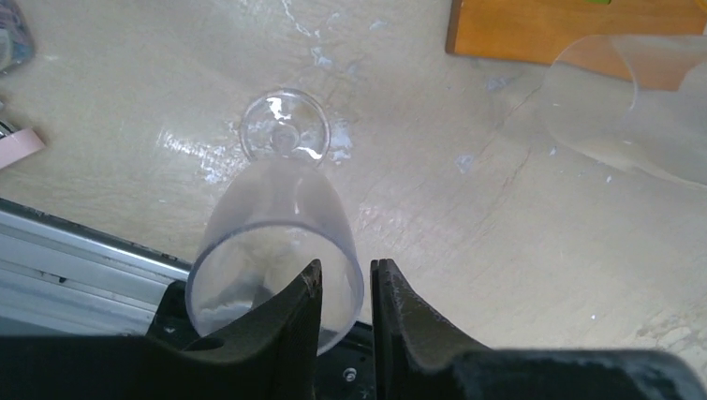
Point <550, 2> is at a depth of 0.285 m.
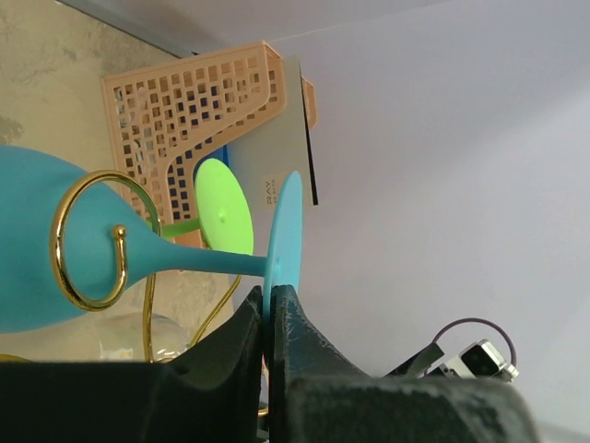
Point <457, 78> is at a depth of 0.850 m.
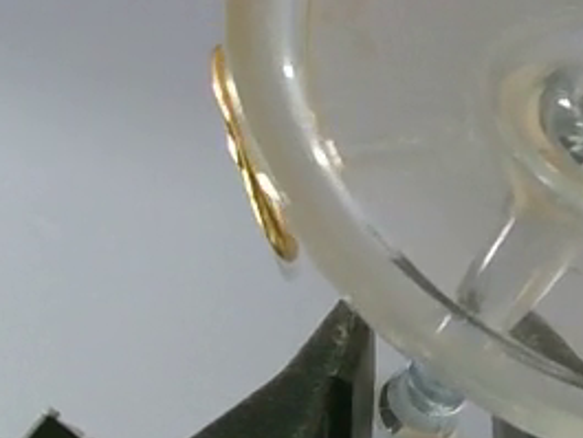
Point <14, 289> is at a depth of 0.704 m.
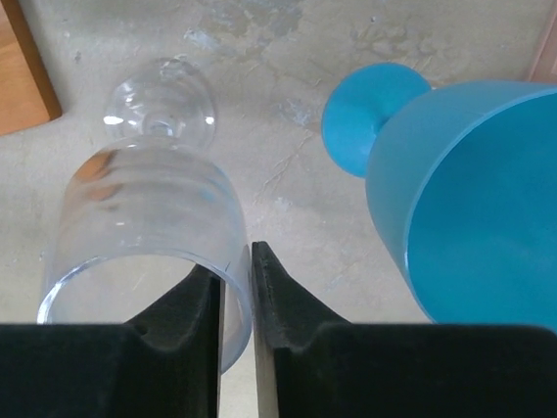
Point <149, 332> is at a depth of 0.072 m.
